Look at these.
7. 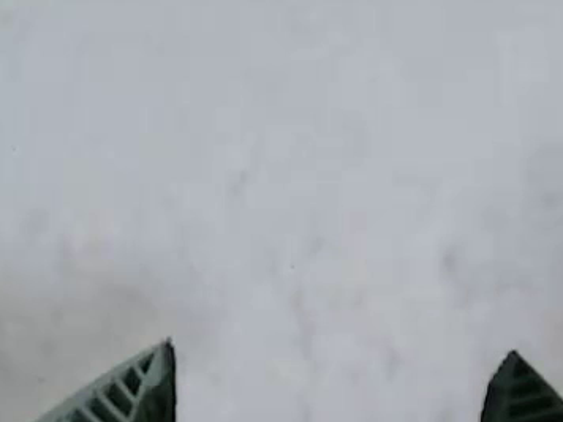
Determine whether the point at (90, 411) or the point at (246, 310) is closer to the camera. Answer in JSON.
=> {"result": "point at (90, 411)"}
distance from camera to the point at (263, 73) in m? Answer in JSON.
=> {"result_m": 0.24}
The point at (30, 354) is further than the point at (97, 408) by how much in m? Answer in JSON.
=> {"result_m": 0.10}
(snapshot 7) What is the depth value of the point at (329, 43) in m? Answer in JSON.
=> {"result_m": 0.25}
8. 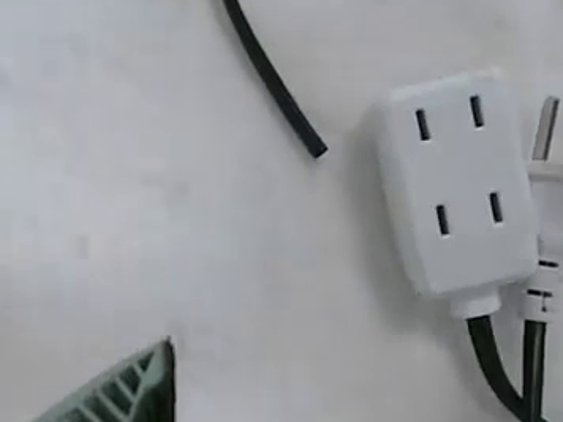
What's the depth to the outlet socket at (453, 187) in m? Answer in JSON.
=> {"result_m": 0.16}
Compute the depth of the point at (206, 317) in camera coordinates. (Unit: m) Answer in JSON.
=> {"result_m": 0.18}
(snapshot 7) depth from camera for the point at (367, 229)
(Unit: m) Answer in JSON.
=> {"result_m": 0.23}
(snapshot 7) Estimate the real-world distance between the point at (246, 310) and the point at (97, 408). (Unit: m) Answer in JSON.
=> {"result_m": 0.11}
